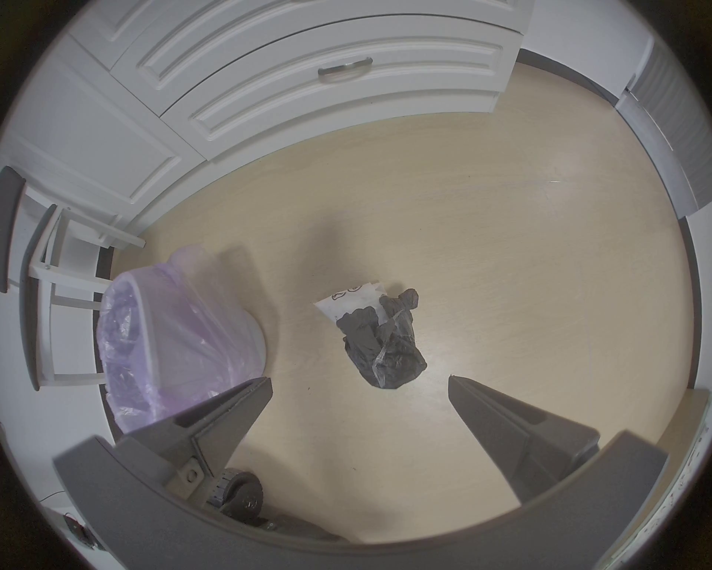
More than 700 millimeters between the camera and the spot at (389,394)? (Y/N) N
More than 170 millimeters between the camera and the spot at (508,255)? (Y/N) Y
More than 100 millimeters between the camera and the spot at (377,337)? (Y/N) Y
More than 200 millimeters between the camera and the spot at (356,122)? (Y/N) Y
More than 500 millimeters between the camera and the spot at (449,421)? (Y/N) N
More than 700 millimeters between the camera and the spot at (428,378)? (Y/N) N
